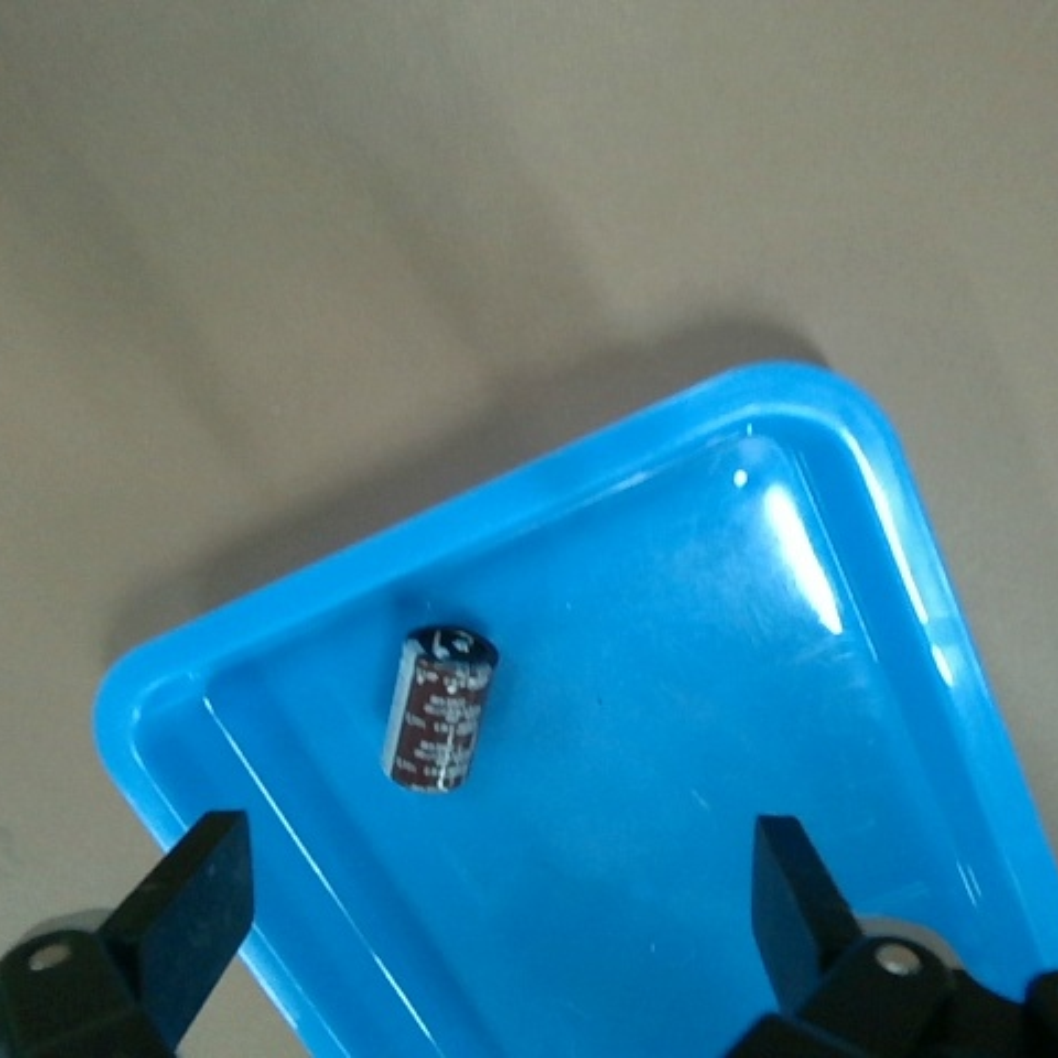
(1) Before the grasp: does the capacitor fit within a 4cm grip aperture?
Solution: Yep.
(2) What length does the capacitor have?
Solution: About 5.2cm.
